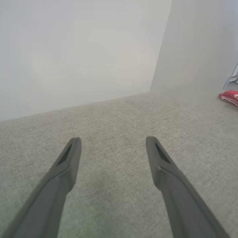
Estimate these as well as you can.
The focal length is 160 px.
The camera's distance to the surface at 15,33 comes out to 0.322 m.
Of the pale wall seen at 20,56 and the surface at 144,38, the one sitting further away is the surface at 144,38.
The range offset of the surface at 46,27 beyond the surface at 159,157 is 0.259 m.
